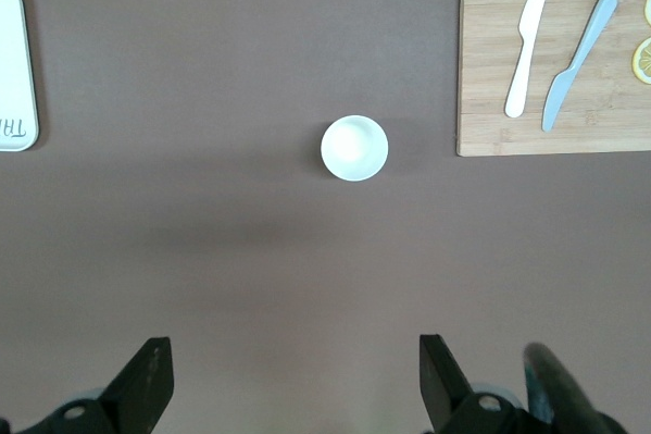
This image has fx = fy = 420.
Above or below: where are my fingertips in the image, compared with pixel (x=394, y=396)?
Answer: The fingertips appear above pixel (x=394, y=396) in the image.
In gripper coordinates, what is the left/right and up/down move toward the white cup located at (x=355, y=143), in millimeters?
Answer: You'd move 58 mm to the right and 74 mm up.
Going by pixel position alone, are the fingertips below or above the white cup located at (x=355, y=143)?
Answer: The fingertips appear below the white cup located at (x=355, y=143) in the picture.
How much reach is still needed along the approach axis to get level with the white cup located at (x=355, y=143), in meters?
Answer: About 0.397 m, forward only.
